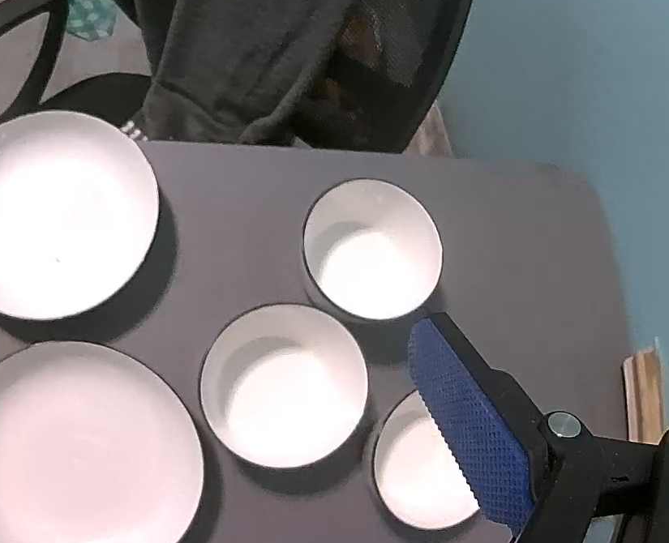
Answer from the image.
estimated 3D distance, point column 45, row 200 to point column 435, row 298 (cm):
33.3
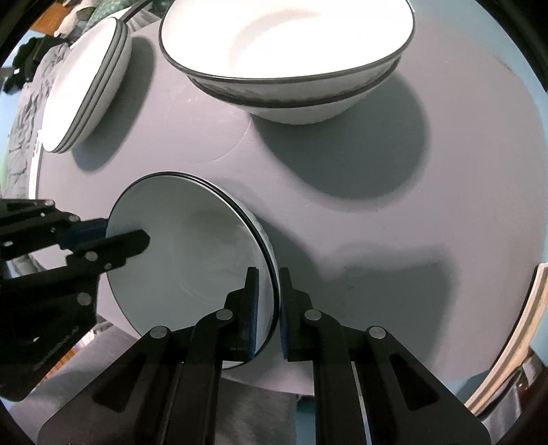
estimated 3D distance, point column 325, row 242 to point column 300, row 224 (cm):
2.1
